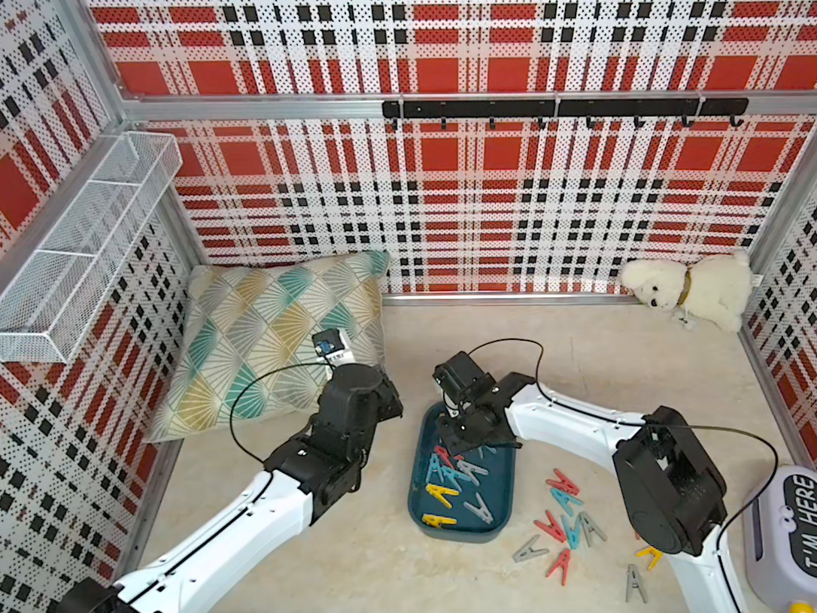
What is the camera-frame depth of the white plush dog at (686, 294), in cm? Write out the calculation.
Edges: (686, 261), (686, 328)
Real size: about 14.3 cm
Size in pixels = 328 - 261 = 67 px
Focal length: about 550 px
Distance = focal length * real size / size in pixels = 550 * 14.3 / 67 = 117.4 cm
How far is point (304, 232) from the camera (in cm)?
116.0
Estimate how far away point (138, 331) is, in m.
0.99
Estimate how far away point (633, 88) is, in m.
0.92
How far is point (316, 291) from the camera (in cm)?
102.9
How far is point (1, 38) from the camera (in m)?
0.70
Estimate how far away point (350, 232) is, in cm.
116.3
